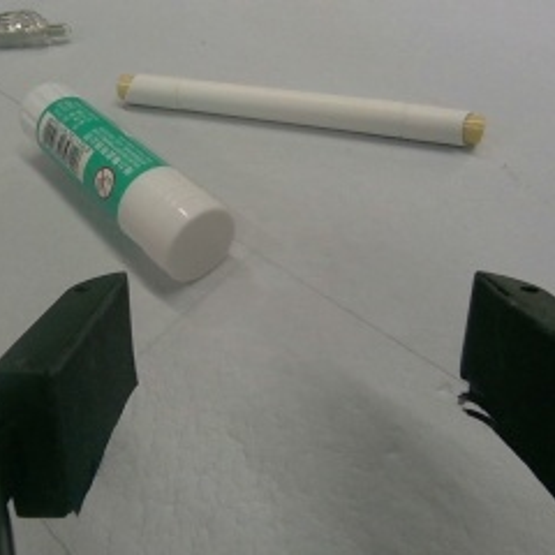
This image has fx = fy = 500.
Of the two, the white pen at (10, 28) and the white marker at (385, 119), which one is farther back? white pen
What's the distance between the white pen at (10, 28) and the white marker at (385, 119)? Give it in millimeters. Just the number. 197
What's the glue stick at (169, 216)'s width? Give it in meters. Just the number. 0.021
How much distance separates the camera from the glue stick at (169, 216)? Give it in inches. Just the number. 5.5
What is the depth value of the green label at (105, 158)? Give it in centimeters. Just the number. 15.7
